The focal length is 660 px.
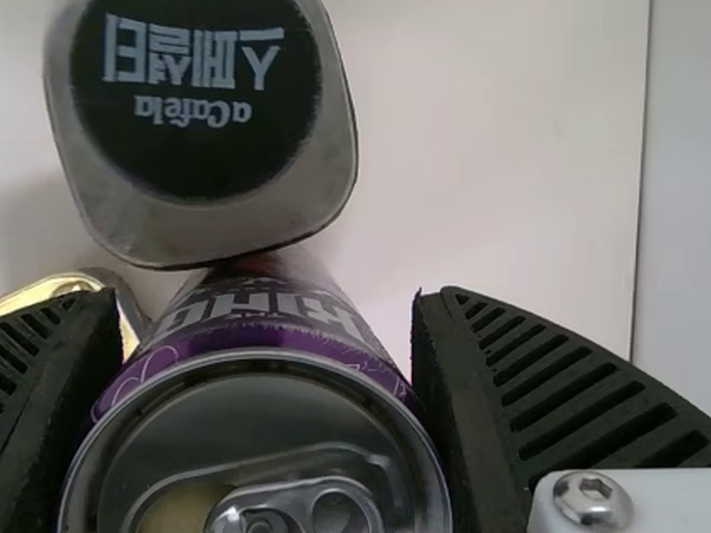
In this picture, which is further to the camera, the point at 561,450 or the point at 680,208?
the point at 680,208

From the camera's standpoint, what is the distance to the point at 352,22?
10.42 inches

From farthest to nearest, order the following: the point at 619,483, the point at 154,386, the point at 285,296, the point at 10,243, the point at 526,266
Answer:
the point at 526,266
the point at 10,243
the point at 285,296
the point at 154,386
the point at 619,483

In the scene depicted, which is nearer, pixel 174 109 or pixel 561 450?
pixel 561 450

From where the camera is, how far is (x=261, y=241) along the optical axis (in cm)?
13.8

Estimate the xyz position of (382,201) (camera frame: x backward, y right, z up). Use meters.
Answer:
(-0.275, 0.011, 0.027)

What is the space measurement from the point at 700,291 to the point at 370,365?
0.222 meters

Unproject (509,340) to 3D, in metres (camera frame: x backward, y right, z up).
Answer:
(-0.101, 0.023, -0.011)

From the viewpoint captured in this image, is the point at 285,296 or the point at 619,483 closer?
the point at 619,483

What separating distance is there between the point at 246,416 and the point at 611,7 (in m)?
0.268

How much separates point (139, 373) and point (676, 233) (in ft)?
0.833

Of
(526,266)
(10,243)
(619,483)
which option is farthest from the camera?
(526,266)

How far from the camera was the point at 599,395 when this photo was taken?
8.6 cm

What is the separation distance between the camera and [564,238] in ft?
0.960

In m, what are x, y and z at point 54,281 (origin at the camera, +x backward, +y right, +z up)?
(-0.207, -0.098, -0.005)

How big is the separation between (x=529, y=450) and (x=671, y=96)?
0.248 meters

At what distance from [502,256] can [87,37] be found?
220 mm

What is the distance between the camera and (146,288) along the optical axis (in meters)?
0.259

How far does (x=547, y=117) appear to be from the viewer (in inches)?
11.24

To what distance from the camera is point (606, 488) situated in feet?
0.217

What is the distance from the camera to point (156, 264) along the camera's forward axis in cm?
14.3

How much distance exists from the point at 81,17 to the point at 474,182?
0.679ft

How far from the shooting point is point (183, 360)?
0.090 meters
